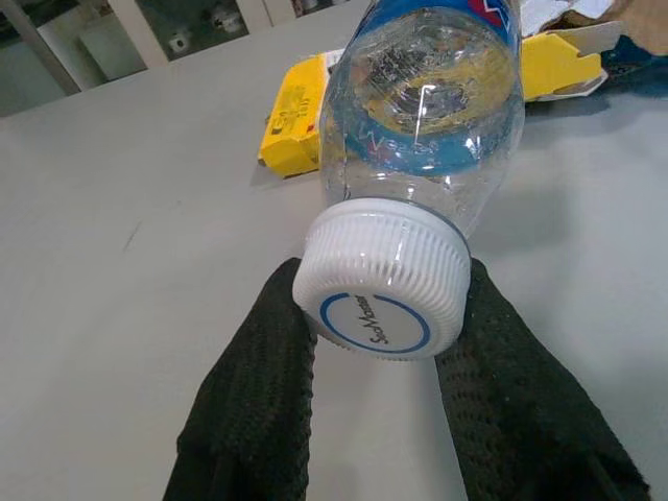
Q: From the camera, how far is the point at (477, 469)?
A: About 6.6 cm.
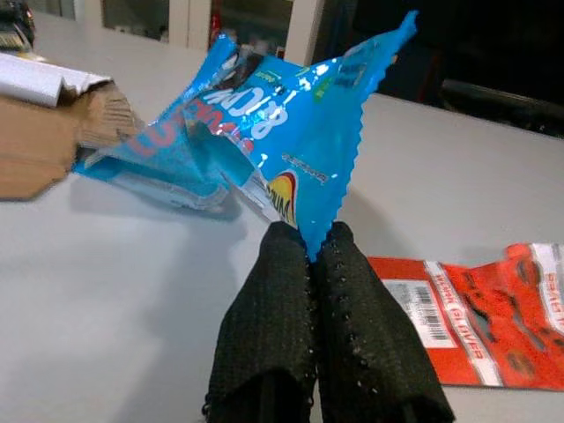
Q: From the camera, how far is the point at (194, 231)?
A: About 14.7 cm.
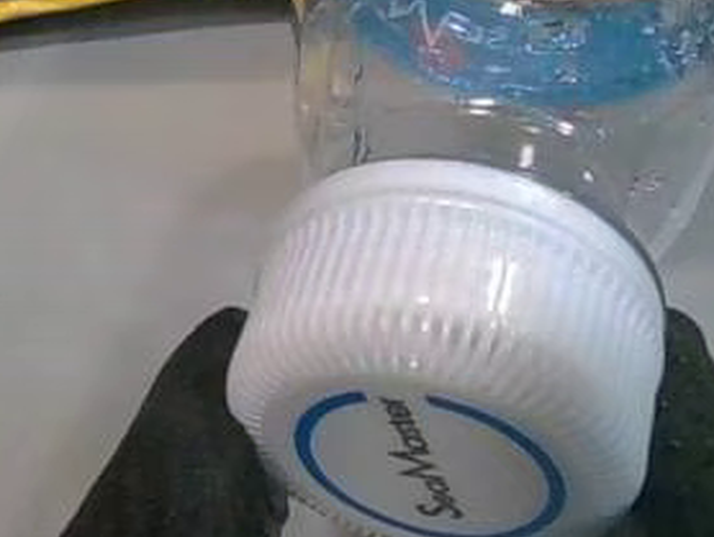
Q: From the camera, how far is the point at (463, 322)?
A: About 6.3 cm.
